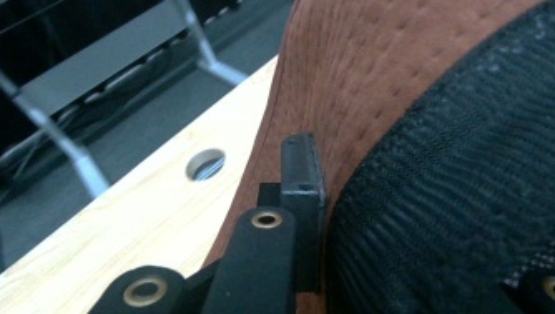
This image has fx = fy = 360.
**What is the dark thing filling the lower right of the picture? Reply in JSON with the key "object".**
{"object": "black ribbed or mesh-textured material with a curved edge"}

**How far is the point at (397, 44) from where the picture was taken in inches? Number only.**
3.0

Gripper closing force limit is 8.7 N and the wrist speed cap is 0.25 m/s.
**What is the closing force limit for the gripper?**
8.7 N

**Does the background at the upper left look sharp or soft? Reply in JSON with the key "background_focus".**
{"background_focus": "soft"}

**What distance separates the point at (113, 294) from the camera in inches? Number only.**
2.4

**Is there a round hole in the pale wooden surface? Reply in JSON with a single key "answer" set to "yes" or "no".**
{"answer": "yes"}

